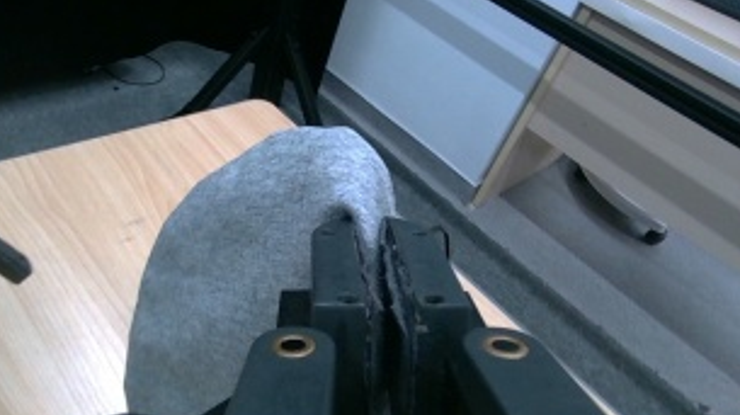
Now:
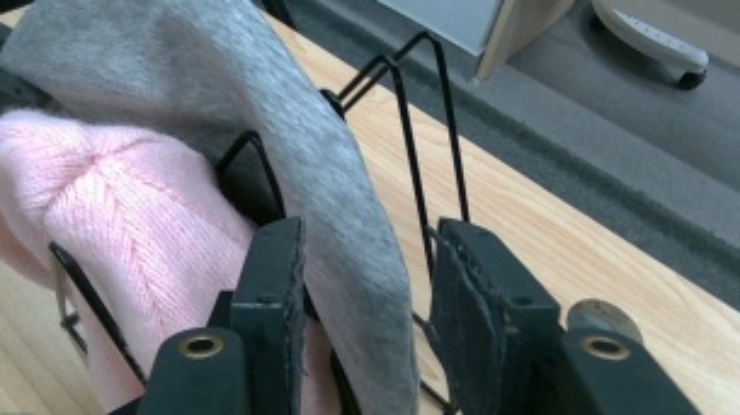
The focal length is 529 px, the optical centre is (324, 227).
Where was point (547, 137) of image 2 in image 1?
[525, 265]
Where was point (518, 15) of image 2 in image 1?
[513, 160]
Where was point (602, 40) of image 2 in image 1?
[583, 189]
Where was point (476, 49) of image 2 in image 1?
[475, 181]
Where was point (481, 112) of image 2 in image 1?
[472, 234]
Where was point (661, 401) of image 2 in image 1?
on the gripper
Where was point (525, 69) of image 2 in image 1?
[514, 203]
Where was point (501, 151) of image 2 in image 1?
[484, 271]
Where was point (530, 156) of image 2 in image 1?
[509, 279]
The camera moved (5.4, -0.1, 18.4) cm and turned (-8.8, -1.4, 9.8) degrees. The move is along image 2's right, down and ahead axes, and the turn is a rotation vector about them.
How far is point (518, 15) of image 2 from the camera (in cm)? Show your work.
Same point in image 1: (513, 160)
Lens distortion: small
With the camera's turn undone = (513, 160) rotated by (8.8, 1.4, -9.8) degrees = (513, 40)
Shift in y = 40 - 15 = 25 px
Pixels from centre = 40 - 227 = -187 px
Depth = (focal length · move down - pixels from centre · move ahead) / shift = (529 · (-0.1) - (-187) · 18.4) / 25 = (-52.9 - (-3440.8)) / 25 = 3387.9 / 25 = 135.5 cm
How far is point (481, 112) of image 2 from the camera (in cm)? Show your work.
Same point in image 1: (472, 234)
Lens distortion: small
With the camera's turn undone = (472, 234) rotated by (8.8, 1.4, -9.8) degrees = (480, 125)
Shift in y = 125 - 112 = 13 px
Pixels from centre = 125 - 227 = -102 px
Depth = (focal length · move down - pixels from centre · move ahead) / shift = (529 · (-0.1) - (-102) · 18.4) / 13 = (-52.9 - (-1876.8)) / 13 = 1823.9 / 13 = 140.3 cm
